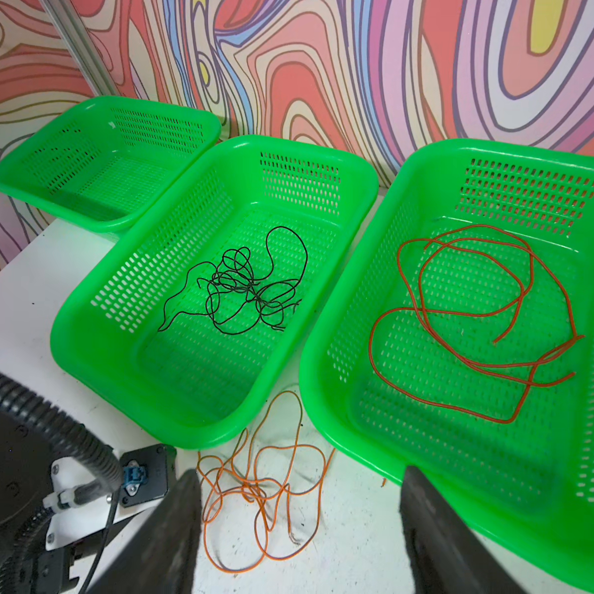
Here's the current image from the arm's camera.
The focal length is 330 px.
**Question:** Tell me the distance from the viewpoint to the perforated basket seen at (x=579, y=483).
A) 0.470 m
B) 0.156 m
C) 0.817 m
D) 0.271 m
**Answer:** D) 0.271 m

**Question:** Does reaching the perforated basket seen at (x=579, y=483) mean moving the hand left or right?
A) right
B) left
**Answer:** A) right

